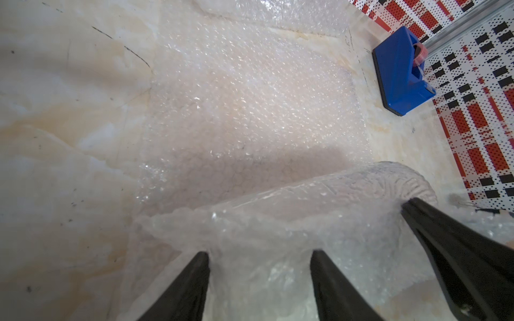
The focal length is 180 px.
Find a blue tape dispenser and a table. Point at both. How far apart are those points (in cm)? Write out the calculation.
Blue tape dispenser: at (400, 72), depth: about 34.6 cm
Table: at (55, 139), depth: about 11.4 cm
Gap across the image: about 42.7 cm
Depth gap = 34.6 - 11.4 = 23.2 cm
Total distance = sqrt(gap across the image^2 + depth gap^2) = sqrt(42.7^2 + 23.2^2) = 48.6 cm
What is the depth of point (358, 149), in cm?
27.0
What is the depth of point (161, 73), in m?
0.159
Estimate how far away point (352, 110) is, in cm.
29.6
